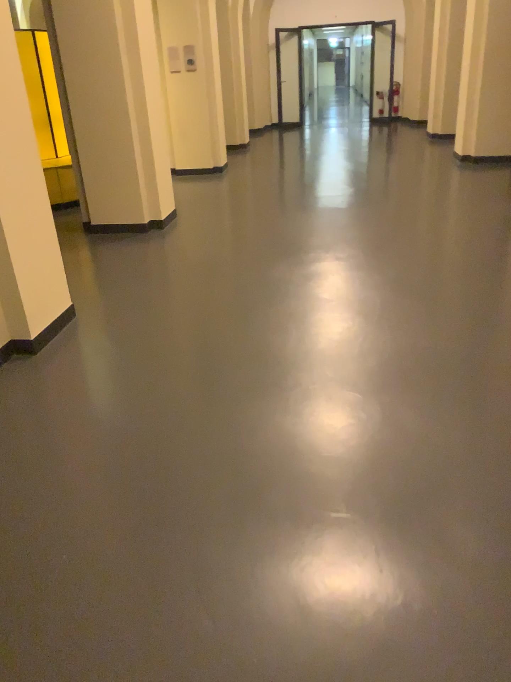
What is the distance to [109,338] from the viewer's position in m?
3.31

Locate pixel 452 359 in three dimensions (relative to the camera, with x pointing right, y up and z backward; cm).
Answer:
(99, -13, -282)

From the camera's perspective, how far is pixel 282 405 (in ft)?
8.33

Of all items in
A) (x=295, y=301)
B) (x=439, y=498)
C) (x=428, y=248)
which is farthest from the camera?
(x=428, y=248)

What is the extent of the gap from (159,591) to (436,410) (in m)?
1.38

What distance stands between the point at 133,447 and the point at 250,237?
9.90 ft

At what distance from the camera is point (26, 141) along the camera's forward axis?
118 inches

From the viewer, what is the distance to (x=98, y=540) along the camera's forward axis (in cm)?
184

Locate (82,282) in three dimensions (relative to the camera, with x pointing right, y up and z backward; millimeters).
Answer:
(-1280, 381, -4191)

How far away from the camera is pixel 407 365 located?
9.18ft

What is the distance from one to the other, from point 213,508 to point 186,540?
16 centimetres

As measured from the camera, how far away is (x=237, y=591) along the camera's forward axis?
1.63 metres

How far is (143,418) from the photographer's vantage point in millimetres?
2502

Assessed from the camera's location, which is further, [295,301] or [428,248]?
[428,248]

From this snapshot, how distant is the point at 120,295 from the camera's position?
395cm

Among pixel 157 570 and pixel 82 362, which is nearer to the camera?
pixel 157 570

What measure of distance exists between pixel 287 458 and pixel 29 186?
201 centimetres

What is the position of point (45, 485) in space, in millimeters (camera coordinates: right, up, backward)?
(-788, -569, -2119)

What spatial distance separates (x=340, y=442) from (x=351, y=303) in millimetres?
1460

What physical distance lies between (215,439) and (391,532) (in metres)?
0.82

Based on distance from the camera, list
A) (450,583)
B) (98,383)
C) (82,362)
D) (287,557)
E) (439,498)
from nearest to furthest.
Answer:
(450,583) < (287,557) < (439,498) < (98,383) < (82,362)

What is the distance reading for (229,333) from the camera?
327 centimetres
